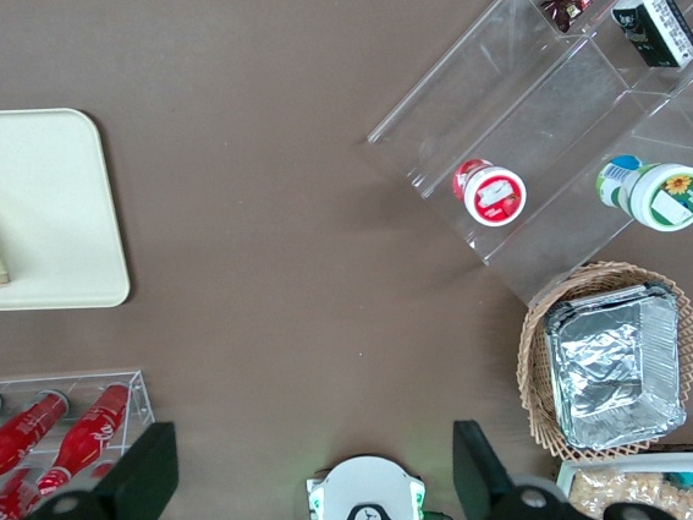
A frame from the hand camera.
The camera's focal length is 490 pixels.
est. distance the cream tray at x=61, y=200 to the spot at pixel x=304, y=355 (cm): 37
true distance the tan wicker basket at x=535, y=349 to the spot at pixel x=581, y=410 (cm): 9
the cream tray at x=61, y=200 camera depth (cm): 61
camera-to-spot at pixel x=557, y=111 distance (cm): 58
the tan wicker basket at x=535, y=349 observed depth (cm): 64
estimated 3D distance, the spot at pixel x=571, y=72 to the spot at pixel x=130, y=479 (cm): 60
the spot at pixel x=363, y=283 ↔ the spot at pixel x=641, y=153 distance (cm): 36
